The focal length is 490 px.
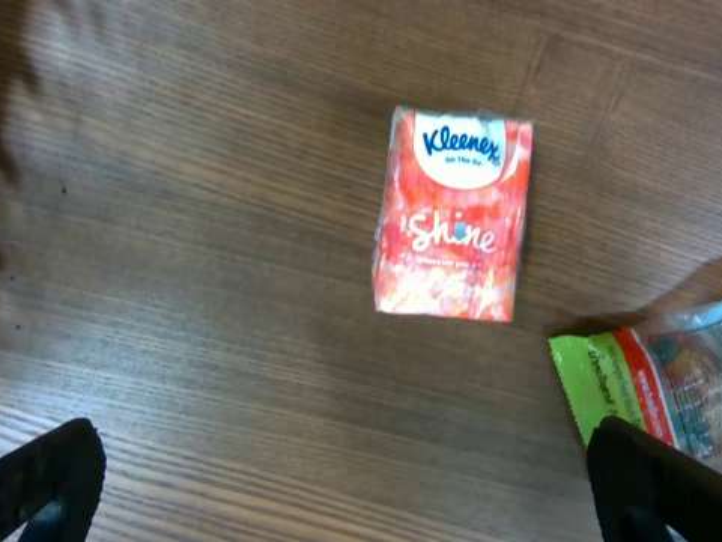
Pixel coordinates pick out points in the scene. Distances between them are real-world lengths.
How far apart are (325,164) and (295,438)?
0.417 feet

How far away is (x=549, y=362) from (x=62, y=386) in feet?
0.734

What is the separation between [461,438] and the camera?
0.234m

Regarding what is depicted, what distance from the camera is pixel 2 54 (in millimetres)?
186

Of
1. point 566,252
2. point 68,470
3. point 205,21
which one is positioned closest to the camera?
point 68,470

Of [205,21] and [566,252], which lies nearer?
[205,21]

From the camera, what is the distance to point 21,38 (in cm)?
18.5

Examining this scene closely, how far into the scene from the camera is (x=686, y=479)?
2.75 inches

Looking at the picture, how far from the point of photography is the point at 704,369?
0.217 meters

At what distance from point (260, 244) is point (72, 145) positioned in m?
0.086

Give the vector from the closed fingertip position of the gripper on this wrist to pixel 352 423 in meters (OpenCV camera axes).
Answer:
(-0.001, 0.038, 0.134)

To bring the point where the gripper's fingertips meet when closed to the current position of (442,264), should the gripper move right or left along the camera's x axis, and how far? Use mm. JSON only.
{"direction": "right", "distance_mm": 33}

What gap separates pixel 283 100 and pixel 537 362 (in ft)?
0.527

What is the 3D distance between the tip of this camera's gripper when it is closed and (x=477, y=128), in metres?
0.121

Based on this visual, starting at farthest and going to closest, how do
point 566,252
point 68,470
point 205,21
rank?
1. point 566,252
2. point 205,21
3. point 68,470

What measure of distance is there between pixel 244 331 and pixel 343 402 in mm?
56

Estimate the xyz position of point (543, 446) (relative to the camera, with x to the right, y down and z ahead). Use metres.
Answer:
(0.088, 0.085, 0.237)

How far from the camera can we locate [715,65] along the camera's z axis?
201mm

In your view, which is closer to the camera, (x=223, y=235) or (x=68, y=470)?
(x=68, y=470)

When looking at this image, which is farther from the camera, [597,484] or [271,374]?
[271,374]

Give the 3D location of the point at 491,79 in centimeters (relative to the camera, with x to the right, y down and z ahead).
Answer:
(5.2, -7.7, 19.7)

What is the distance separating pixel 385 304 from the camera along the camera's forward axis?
0.186m

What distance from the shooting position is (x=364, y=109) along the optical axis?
0.647ft

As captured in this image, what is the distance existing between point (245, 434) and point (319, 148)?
13.5cm

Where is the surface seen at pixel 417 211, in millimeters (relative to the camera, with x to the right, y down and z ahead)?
(20, -21, 176)

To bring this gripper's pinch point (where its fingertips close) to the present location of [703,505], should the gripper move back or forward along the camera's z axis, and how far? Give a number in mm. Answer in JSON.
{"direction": "back", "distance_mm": 28}

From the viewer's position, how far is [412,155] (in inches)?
6.77
